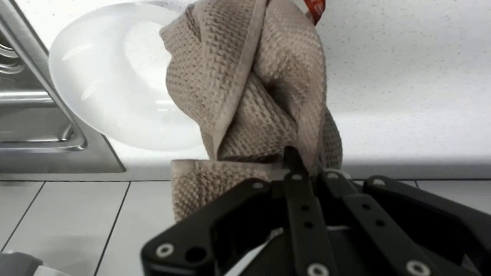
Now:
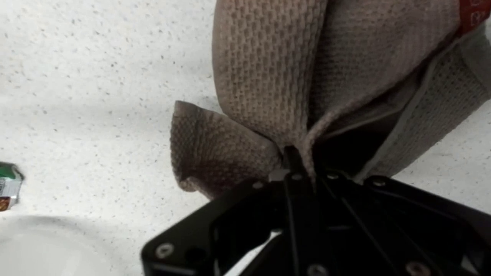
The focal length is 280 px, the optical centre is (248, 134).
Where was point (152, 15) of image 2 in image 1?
out of view
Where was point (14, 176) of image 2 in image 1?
out of view
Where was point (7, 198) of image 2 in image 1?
out of view
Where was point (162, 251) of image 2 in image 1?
on the gripper
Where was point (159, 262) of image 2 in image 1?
on the gripper
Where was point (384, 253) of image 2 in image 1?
on the gripper
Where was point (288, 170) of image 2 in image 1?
on the gripper
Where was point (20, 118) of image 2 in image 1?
out of view
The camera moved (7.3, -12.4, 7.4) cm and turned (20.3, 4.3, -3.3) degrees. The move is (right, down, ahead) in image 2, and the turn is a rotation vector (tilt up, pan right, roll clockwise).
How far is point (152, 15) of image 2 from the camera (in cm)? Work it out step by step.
In image 1: out of view, so can't triangulate
Depth ~ 19.3 cm
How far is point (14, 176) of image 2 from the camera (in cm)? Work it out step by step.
In image 1: out of view, so can't triangulate
Depth ~ 25.1 cm
